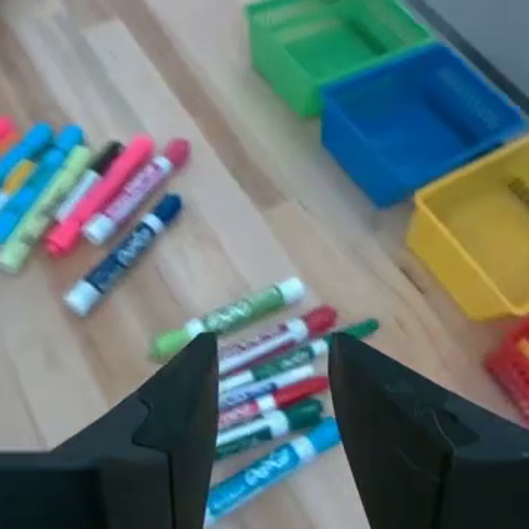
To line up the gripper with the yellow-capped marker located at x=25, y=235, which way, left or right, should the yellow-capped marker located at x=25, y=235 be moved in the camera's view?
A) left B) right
B
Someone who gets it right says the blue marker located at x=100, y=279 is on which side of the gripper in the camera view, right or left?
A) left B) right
A
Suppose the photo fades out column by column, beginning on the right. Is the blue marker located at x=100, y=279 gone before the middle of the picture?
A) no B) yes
A
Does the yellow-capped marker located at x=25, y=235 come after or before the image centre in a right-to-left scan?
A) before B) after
B
